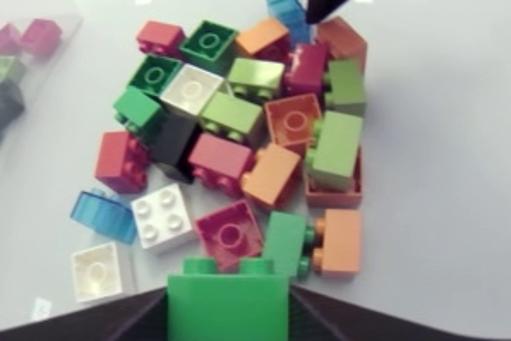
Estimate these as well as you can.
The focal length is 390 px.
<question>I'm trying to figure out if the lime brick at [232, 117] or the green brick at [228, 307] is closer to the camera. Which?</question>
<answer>The green brick.</answer>
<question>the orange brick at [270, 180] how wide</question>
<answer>~0.022 m.</answer>
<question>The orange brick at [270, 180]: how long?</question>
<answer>~0.033 m.</answer>
